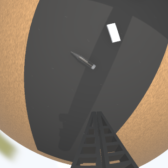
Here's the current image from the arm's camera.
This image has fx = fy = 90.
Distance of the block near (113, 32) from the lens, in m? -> 0.289 m
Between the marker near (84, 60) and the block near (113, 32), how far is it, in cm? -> 15.9 cm
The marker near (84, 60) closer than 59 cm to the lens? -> Yes
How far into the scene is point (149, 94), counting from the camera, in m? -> 1.098 m
